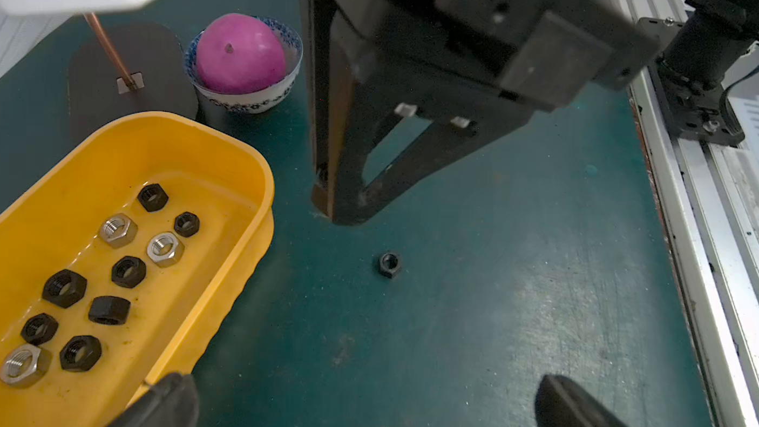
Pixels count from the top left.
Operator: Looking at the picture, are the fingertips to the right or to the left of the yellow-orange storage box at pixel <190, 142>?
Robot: right
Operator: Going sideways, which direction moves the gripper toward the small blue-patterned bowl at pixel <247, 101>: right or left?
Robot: left
